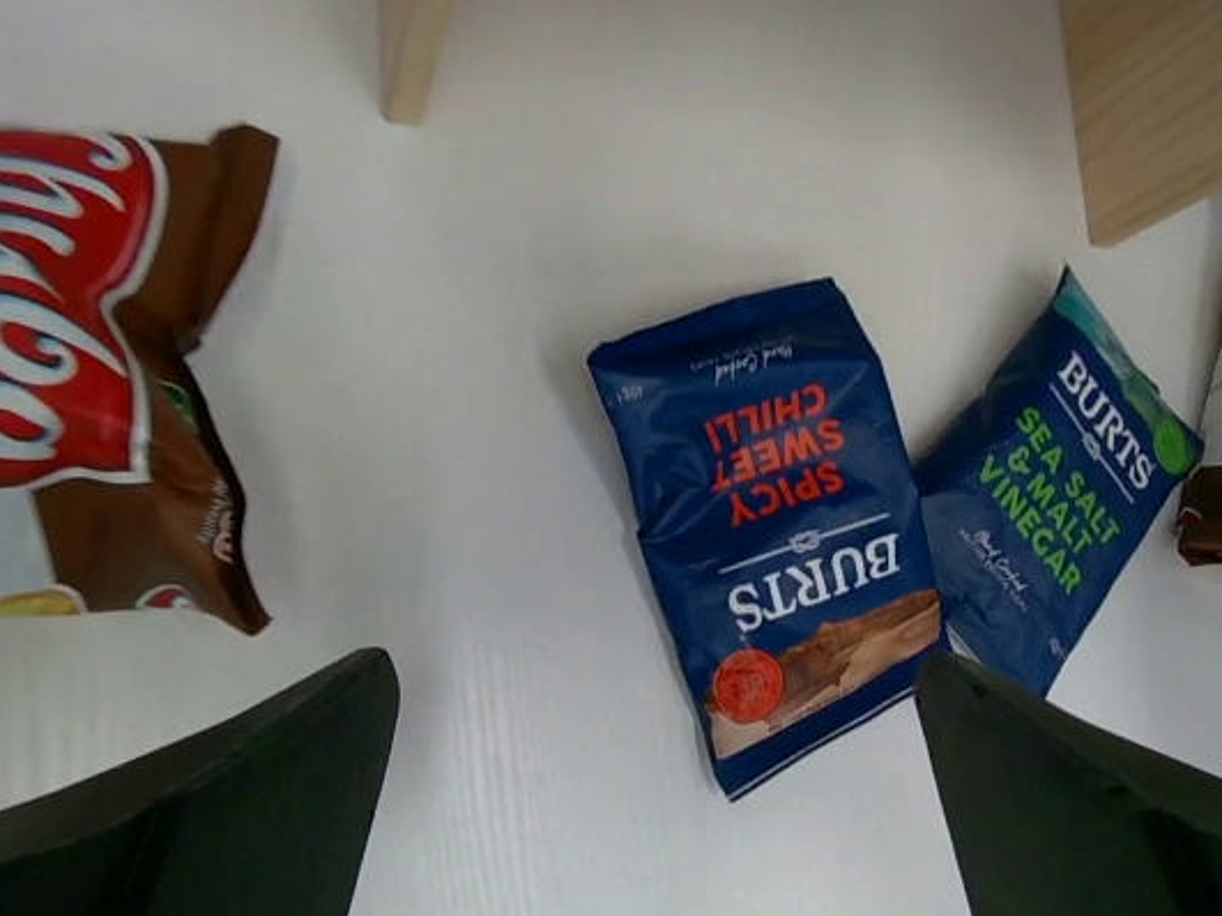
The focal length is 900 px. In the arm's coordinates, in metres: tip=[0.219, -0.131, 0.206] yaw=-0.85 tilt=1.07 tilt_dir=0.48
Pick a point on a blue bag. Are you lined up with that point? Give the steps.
Blue bag: pixel (749, 408)
Spot straight below the gripper: (445, 688)
Gap right in the image ≈ 0.109 m
Gap up in the image ≈ 0.112 m
Image right, in the arm's axes = (cos(yaw), sin(yaw)) = (cos(-0.85), sin(-0.85)) = (0.660, -0.751)
Image up, in the arm's axes = (-sin(yaw), cos(yaw)) = (0.751, 0.660)
Move = gap right · image right + gap up · image up = 0.109 · (0.660, -0.751) + 0.112 · (0.751, 0.660) = (0.156, -0.008) m
New position = tip + move = (0.219, -0.131) + (0.156, -0.008) = (0.375, -0.139) m
Distance to move = √(0.156² + (-0.008)²) = 0.156 m
Lined up (within 0.02 m)? 0.156 ≥ 0.02, so no
